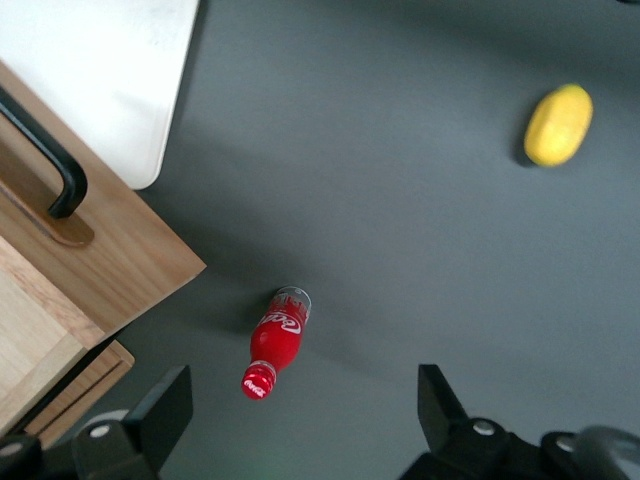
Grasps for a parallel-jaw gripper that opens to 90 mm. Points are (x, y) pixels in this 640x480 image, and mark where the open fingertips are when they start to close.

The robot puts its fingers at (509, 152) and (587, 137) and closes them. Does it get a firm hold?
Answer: Yes

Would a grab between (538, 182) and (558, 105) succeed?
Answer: No

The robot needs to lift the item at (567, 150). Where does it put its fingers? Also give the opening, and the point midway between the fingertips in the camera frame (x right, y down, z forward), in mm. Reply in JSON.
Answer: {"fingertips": [[516, 120], [584, 142]], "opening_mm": 81, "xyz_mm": [255, -123, 432]}

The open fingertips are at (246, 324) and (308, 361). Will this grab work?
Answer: No

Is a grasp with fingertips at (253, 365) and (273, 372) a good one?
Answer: No

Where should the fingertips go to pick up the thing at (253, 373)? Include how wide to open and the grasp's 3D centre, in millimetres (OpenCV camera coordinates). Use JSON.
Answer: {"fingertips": [[239, 359], [287, 378]], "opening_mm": 50, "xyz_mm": [-59, 124, 370]}

